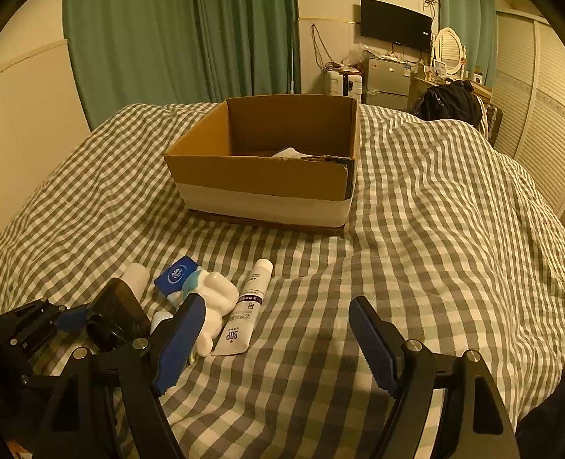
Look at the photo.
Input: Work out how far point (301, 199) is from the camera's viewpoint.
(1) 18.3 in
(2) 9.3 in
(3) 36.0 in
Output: (2)
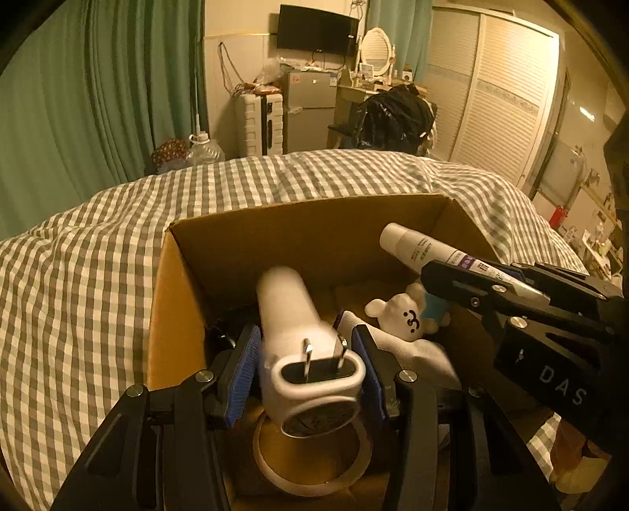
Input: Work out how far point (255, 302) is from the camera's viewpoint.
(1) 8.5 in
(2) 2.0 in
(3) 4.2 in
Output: (1)
